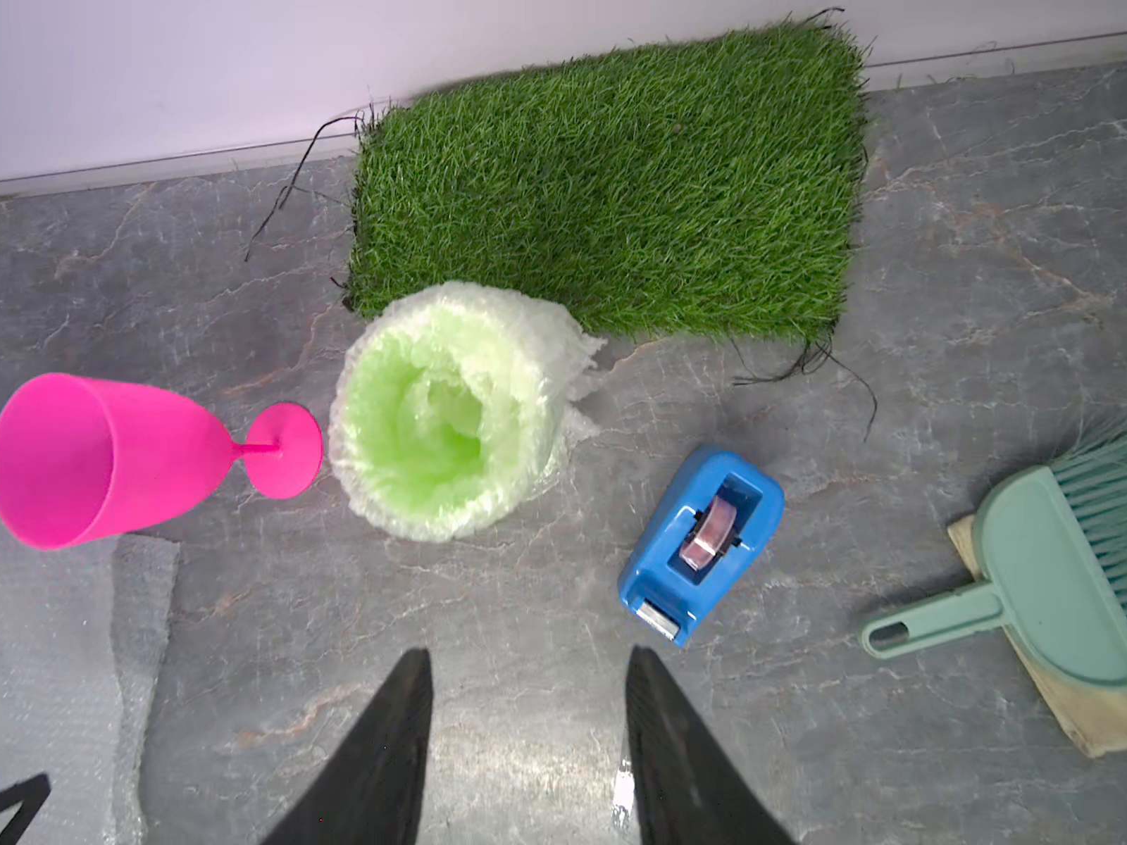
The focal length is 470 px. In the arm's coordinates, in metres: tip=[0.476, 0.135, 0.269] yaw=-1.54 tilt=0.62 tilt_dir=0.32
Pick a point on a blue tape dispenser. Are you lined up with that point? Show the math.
Blue tape dispenser: pixel (720, 512)
Where the gripper would land if lowered vertically: (596, 536)
Offset right in the image: about 0.074 m
Offset up in the image: about 0.021 m
Image right, in the arm's axes = (cos(yaw), sin(yaw)) = (cos(-1.54), sin(-1.54)) = (0.031, -1.000)
Image up, in the arm's axes = (-sin(yaw), cos(yaw)) = (1.000, 0.031)
Move = offset right * image right + offset up * image up = 0.074 * (0.031, -1.000) + 0.021 * (1.000, 0.031) = (0.023, -0.073) m
Target = tip + move = (0.476, 0.135) + (0.023, -0.073) = (0.499, 0.062) m
Length of the move = sqrt(0.023^2 + (-0.073)^2) = 0.077 m
Lined up (within 0.02 m)? 0.077 >= 0.02, so no
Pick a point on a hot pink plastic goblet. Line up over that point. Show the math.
Hot pink plastic goblet: pixel (147, 459)
Where the gripper would land if lowered vertically: (596, 536)
Offset right in the image: about -0.226 m
Offset up in the image: about 0.045 m
Image right, in the arm's axes = (cos(yaw), sin(yaw)) = (cos(-1.54), sin(-1.54)) = (0.031, -1.000)
Image up, in the arm's axes = (-sin(yaw), cos(yaw)) = (1.000, 0.031)
Move = offset right * image right + offset up * image up = -0.226 * (0.031, -1.000) + 0.045 * (1.000, 0.031) = (0.038, 0.227) m
Target = tip + move = (0.476, 0.135) + (0.038, 0.227) = (0.514, 0.362) m
Length of the move = sqrt(0.038^2 + 0.227^2) = 0.230 m
Lined up already (within 0.02 m)? 0.230 >= 0.02, so no
